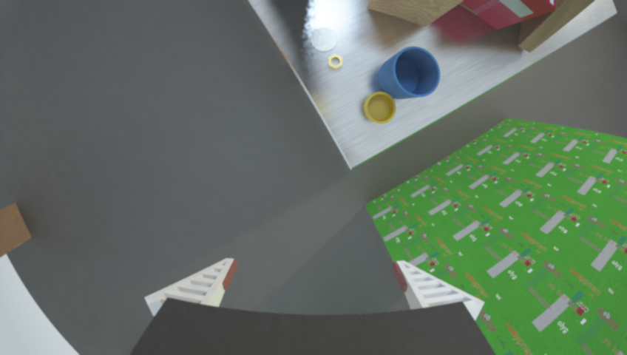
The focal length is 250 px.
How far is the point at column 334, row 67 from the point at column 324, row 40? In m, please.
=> 0.03m
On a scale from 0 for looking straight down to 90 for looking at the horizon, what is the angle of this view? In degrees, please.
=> 15°
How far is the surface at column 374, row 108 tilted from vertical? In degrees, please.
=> 90°
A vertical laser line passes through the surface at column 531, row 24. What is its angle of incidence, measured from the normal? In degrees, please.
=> 68°
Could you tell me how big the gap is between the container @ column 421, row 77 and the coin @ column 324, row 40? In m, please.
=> 0.05m
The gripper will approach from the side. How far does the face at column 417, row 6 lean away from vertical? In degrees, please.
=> 0°
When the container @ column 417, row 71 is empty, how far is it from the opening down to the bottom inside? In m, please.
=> 0.04m
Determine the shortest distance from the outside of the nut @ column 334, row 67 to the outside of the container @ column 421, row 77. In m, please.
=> 0.04m
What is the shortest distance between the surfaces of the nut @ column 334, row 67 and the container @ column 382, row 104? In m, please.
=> 0.04m
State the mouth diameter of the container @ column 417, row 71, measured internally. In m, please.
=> 0.04m
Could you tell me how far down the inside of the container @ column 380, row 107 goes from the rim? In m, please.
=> 0.01m
